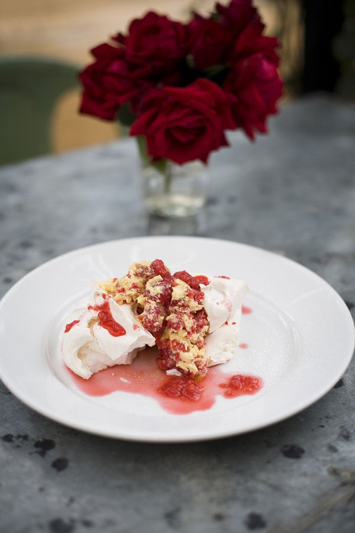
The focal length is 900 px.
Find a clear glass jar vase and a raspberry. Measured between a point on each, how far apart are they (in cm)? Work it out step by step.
Clear glass jar vase: pixel (173, 187), depth ≈ 97.4 cm
Raspberry: pixel (181, 388), depth ≈ 66.2 cm
Offset in the image plane ≈ 17.5 cm
Depth offset = 97.4 - 66.2 = 31.2 cm
Straight-line distance = √(offset in the image plane² + depth offset²) = √(17.5² + 31.2²) = 35.8 cm
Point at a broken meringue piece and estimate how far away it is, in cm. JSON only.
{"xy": [102, 336], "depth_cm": 67.3}
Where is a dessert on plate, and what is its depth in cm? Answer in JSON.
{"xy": [157, 321], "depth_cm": 67.7}
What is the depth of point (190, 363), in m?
0.673
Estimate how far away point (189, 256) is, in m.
0.849
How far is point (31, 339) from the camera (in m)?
0.713
